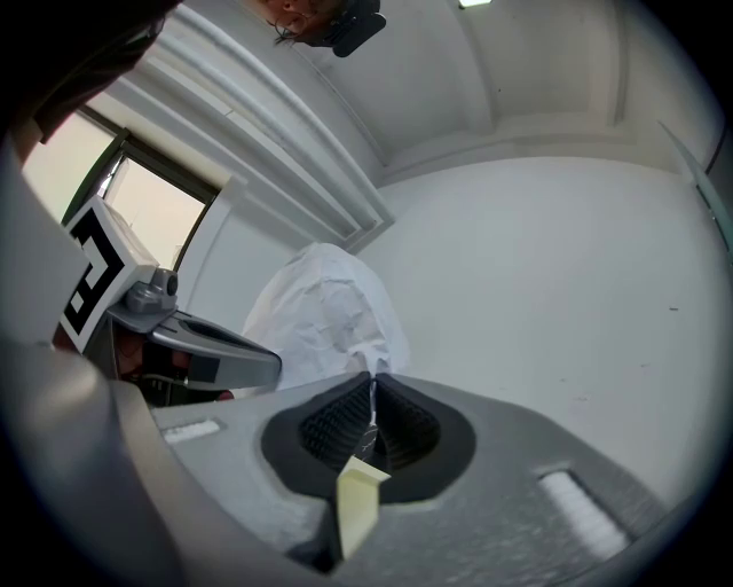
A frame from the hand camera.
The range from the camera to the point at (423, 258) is 1.10 m.
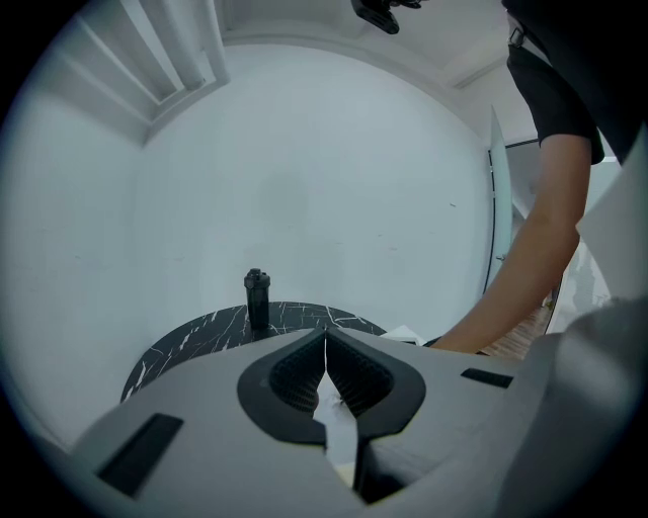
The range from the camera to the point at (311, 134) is 0.75 m.
